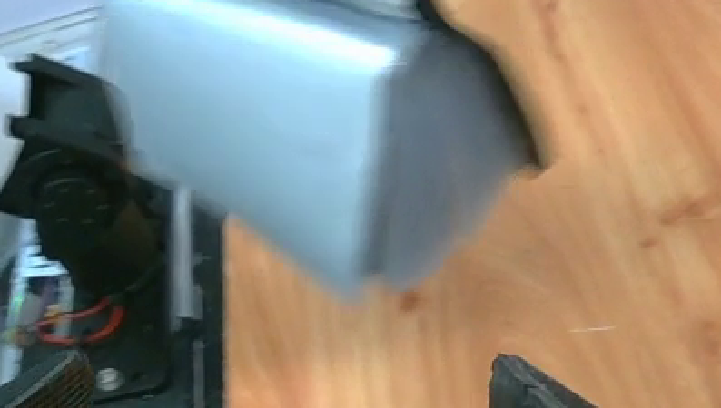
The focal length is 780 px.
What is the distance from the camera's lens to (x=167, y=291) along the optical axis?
0.50m

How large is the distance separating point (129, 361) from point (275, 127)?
1.128ft

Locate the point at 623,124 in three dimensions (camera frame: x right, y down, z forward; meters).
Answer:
(0.169, -0.051, 0.518)

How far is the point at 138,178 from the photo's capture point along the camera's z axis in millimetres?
538

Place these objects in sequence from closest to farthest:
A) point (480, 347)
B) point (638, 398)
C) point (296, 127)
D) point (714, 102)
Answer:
point (296, 127) < point (638, 398) < point (480, 347) < point (714, 102)

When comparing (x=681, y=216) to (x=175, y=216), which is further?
(x=175, y=216)

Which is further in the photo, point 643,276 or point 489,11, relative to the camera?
point 489,11

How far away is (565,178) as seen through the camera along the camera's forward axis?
500 millimetres

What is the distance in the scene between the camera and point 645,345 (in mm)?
420

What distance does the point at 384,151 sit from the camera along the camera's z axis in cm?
15.7

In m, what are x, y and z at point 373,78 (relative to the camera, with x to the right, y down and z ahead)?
(0.002, -0.024, 0.151)

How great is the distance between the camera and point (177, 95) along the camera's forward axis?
0.18 meters

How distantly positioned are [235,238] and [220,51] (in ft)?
1.18

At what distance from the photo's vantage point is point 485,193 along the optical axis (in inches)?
7.26

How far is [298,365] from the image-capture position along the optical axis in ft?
1.48

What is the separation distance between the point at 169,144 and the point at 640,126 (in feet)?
1.30

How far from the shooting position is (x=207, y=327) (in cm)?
48.3

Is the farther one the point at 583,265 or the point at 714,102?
the point at 714,102

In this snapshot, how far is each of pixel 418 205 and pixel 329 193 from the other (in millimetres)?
20

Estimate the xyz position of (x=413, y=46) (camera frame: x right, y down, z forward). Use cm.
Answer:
(1.0, -3.0, 15.2)

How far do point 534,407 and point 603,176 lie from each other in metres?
0.40

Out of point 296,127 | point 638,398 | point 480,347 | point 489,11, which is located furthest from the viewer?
point 489,11
